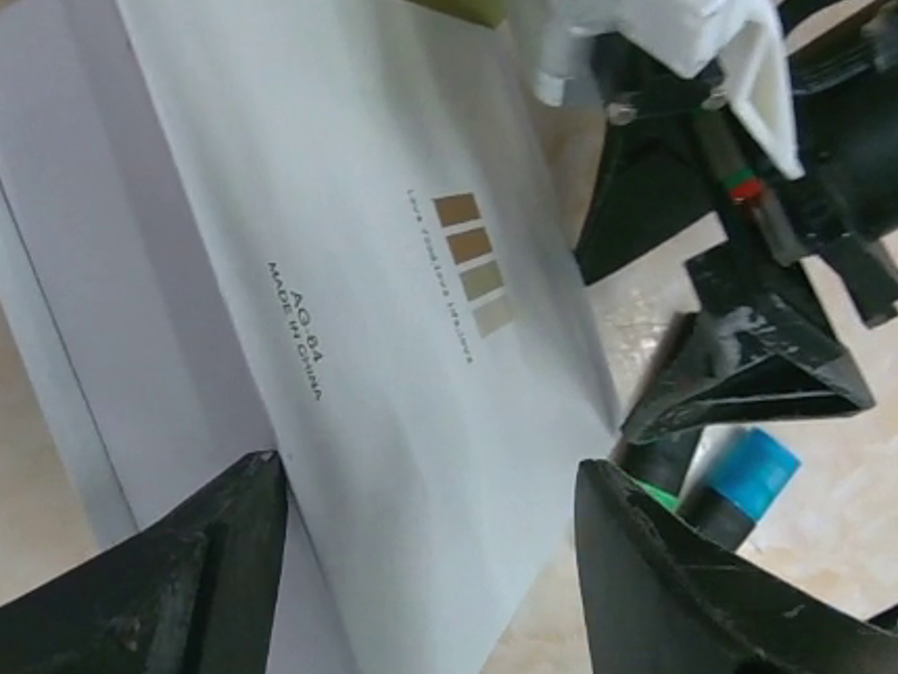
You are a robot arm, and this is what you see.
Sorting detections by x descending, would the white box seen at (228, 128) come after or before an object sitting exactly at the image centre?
after
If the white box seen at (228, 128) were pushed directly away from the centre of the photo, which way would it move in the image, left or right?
left
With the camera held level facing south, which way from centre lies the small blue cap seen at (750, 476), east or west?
west
